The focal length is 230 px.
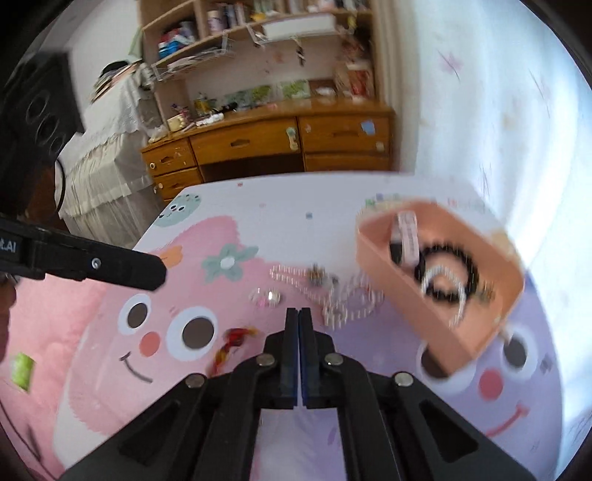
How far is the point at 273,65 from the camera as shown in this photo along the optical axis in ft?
3.093

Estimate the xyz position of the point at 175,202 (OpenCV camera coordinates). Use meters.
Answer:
(-0.277, -0.119, 0.451)

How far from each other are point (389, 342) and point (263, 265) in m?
0.172

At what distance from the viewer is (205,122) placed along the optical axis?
82.1 cm

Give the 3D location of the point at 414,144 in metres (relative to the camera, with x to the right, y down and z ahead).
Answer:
(0.291, -0.275, 0.461)

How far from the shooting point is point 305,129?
0.739 m

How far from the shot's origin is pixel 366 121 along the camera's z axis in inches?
26.44

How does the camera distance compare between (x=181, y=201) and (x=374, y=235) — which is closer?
(x=374, y=235)

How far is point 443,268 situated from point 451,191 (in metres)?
0.214

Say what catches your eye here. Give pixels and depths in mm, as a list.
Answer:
- wooden dresser (281, 141): 787 mm

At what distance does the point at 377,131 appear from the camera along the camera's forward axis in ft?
2.256

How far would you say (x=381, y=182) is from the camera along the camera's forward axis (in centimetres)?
38.3

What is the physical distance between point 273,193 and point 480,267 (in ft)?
1.150

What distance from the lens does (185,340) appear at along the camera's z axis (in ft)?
0.705

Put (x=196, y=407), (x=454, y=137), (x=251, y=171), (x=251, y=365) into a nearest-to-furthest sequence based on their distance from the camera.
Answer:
(x=196, y=407)
(x=251, y=365)
(x=454, y=137)
(x=251, y=171)

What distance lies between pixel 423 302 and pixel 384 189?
261 millimetres

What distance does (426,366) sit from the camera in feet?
0.529

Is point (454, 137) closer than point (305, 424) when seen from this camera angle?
No
